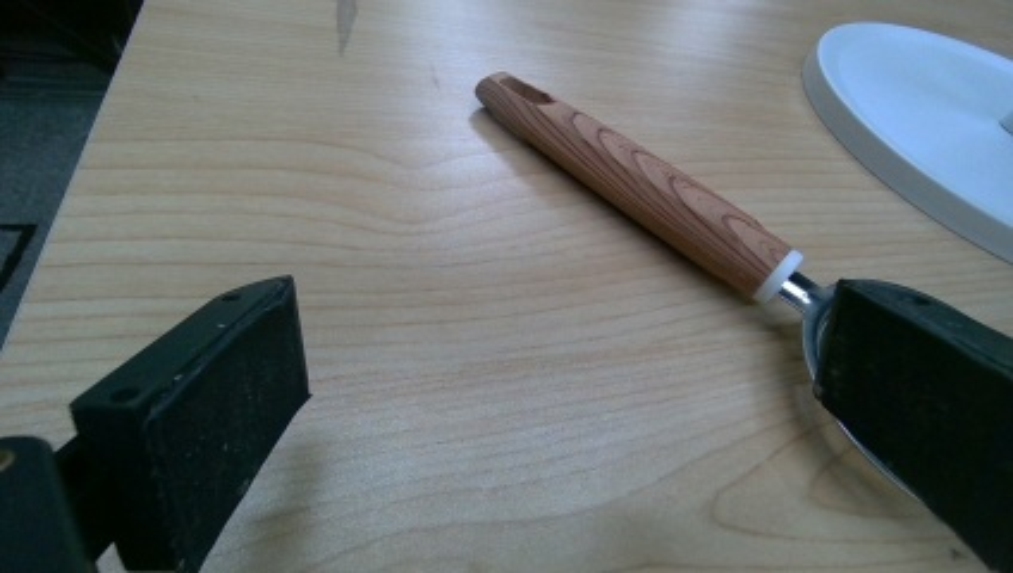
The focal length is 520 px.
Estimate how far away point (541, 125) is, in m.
0.175
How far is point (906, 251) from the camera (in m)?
0.190
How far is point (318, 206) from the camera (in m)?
0.149
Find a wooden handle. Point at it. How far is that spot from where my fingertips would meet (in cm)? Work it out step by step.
Where the fingertips would meet: pixel (553, 316), depth ≈ 11.2 cm
Wooden handle: pixel (655, 194), depth ≈ 15.7 cm
Ahead = object depth − fingertip depth = 15.7 − 11.2 = 4.5 cm
Right of the fingertips ≈ 3.5 cm
Down from the fingertips ≈ -3.4 cm
Total distance = √(ahead² + right² + down²) = √(4.5² + 3.5² + (-3.4)²) = 6.6 cm
